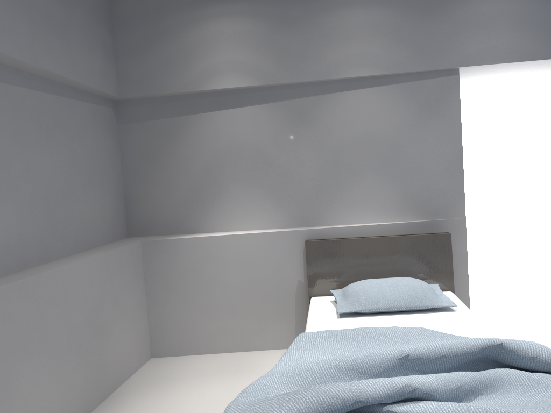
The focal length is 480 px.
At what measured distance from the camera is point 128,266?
3.36 meters

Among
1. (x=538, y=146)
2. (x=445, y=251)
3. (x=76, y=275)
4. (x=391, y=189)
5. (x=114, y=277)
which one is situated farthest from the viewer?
(x=538, y=146)

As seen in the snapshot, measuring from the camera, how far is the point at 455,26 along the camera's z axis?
343 cm

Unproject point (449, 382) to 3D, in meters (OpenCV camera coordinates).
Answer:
(0.61, 0.62, 1.67)

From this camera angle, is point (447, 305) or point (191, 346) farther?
point (191, 346)

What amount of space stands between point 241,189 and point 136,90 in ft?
3.64

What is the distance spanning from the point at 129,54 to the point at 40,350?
89.1 inches

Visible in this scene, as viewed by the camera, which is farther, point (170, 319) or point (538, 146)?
point (538, 146)

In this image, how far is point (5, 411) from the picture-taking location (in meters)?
2.15

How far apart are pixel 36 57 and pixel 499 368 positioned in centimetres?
274

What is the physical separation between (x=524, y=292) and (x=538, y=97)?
1.87 metres

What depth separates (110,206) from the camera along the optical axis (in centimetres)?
360

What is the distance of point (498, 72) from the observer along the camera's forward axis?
149 inches

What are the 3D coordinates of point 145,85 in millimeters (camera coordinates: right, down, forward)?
(-995, -925, 3655)

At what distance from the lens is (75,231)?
3.09 meters

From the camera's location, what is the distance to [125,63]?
12.0 ft

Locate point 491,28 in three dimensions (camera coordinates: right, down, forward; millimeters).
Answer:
(1545, -1276, 3412)

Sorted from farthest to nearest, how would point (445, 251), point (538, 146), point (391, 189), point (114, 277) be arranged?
point (538, 146), point (391, 189), point (445, 251), point (114, 277)

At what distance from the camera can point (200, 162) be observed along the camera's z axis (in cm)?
376

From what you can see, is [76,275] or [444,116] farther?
[444,116]

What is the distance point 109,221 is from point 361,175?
193 cm

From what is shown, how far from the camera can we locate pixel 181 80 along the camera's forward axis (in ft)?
11.9

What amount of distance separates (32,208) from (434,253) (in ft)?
8.53
